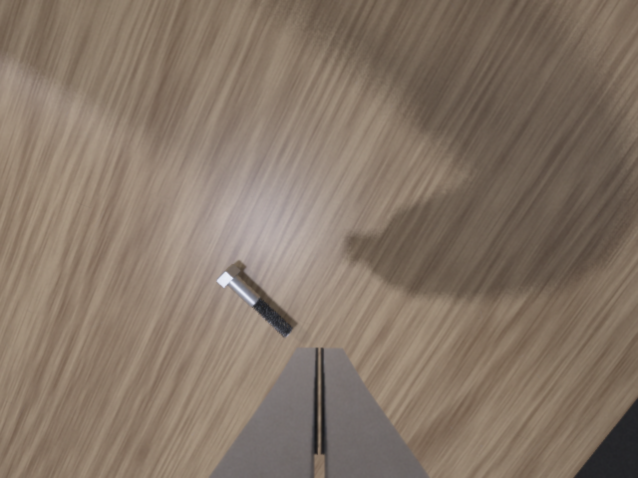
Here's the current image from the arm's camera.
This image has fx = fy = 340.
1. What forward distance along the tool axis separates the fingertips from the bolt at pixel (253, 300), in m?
roughly 0.11m
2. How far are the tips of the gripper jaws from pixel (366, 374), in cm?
roughly 14cm
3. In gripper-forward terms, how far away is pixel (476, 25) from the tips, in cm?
roughly 12cm
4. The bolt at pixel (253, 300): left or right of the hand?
left
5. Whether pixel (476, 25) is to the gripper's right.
yes
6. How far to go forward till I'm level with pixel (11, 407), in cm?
roughly 13cm
